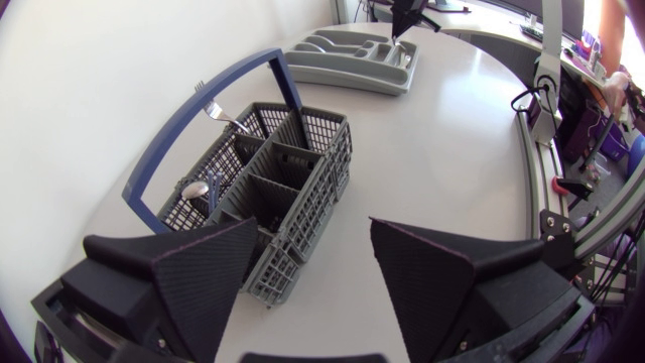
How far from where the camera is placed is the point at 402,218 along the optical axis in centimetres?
29.1

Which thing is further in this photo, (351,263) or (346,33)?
(346,33)

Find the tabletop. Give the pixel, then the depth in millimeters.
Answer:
(433, 141), 366 millimeters

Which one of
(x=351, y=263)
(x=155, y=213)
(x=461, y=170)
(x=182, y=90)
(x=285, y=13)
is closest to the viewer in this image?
(x=351, y=263)

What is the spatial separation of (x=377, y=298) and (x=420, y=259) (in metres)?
0.217

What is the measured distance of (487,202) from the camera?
0.891 ft

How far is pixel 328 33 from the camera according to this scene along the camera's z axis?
0.676 metres

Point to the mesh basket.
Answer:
[323,172]

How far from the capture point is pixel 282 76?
0.246 metres

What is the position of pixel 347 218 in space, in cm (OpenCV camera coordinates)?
(4.7, 7.4, 30.8)

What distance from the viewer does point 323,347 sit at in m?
0.202

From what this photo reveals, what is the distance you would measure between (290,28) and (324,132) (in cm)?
89.9

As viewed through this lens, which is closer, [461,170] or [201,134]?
[461,170]

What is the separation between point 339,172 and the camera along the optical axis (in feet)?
0.923

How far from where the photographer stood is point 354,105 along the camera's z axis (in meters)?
0.467

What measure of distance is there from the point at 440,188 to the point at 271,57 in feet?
0.956

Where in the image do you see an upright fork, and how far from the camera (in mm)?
(215, 109), 280 mm

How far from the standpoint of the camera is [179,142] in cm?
50.7

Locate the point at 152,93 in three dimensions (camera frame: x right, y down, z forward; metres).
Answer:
(-0.470, -0.209, 0.526)

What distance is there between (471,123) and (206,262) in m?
0.486

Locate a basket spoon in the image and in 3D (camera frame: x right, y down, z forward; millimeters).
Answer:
(195, 189), at (-136, 28, 237)
